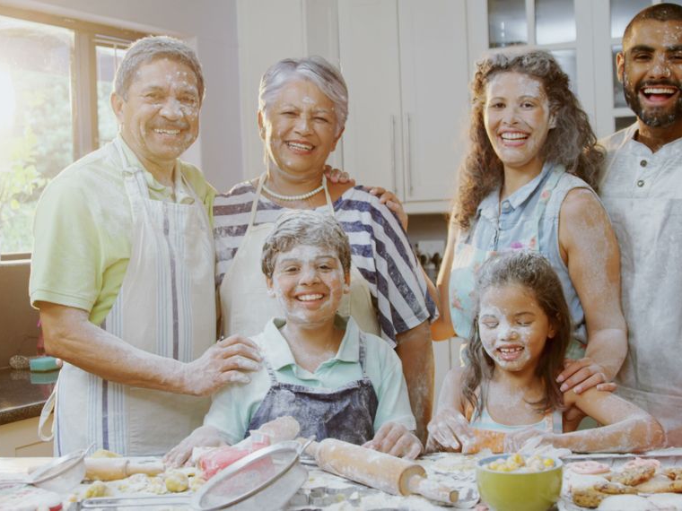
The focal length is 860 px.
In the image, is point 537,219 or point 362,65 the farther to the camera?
point 362,65

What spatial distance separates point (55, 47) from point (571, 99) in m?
2.14

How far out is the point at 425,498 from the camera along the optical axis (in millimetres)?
1213

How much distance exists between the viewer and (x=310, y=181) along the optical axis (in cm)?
180

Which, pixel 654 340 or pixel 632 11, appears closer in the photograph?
pixel 654 340

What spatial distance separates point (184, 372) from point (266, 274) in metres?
0.23

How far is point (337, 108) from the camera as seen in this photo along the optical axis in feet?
5.71

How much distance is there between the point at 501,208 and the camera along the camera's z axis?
1777 millimetres

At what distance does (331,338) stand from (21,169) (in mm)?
2016

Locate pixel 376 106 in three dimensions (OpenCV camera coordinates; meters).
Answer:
(0.15, -0.62, 3.60)

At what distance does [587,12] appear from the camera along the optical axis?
327 cm

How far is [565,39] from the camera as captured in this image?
10.8 ft

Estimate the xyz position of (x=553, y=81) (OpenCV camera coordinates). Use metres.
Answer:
(0.42, -0.35, 1.72)

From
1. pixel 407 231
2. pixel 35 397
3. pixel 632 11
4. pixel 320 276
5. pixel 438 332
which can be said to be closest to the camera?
pixel 320 276

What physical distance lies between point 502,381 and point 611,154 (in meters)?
0.62

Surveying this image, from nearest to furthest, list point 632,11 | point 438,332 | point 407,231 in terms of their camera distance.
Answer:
point 438,332 → point 632,11 → point 407,231

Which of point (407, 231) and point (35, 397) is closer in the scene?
point (35, 397)

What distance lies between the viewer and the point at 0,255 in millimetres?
2926

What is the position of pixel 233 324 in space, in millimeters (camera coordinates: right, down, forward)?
(-214, 139, 1715)

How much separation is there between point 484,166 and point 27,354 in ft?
5.82

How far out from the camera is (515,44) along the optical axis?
336 cm

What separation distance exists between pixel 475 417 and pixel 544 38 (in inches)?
82.7

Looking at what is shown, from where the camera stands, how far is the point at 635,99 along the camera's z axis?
1842 mm
